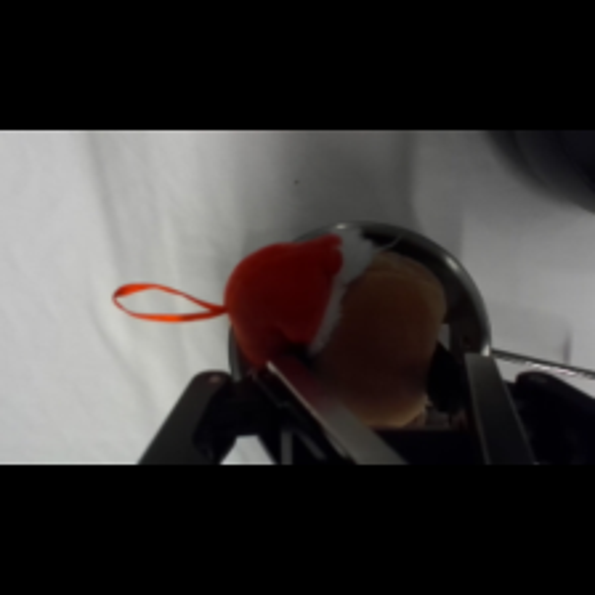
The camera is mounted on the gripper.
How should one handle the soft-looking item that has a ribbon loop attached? Grip its body gently
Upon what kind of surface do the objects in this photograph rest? A white, cloth-like surface
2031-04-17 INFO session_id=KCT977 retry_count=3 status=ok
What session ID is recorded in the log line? KCT977
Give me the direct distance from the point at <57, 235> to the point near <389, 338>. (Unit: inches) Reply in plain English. Looks like 8 inches.
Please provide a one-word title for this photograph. Grasping
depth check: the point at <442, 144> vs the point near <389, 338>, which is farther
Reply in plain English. That would be the point at <442, 144>.
